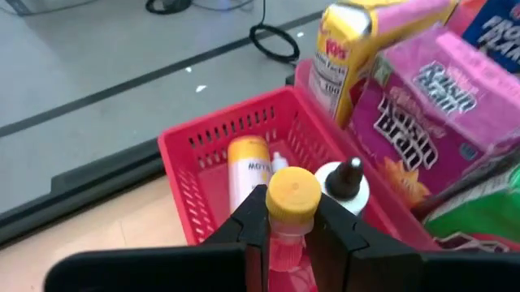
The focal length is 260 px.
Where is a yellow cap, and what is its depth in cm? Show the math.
Location: (293, 190)
Edges: (289, 222), (298, 167)
Apparent size = √((298 − 289)² + (222 − 167)²) = 56 px
True size ≈ 1.7 cm
Distance from the camera = focal length × true size / apparent size = 260 × 1.7 / 56 = 7.9 cm
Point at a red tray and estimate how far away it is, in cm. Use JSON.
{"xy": [275, 116], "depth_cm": 22.1}
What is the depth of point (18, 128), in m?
1.291
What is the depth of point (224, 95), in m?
1.352
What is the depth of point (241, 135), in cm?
21.8
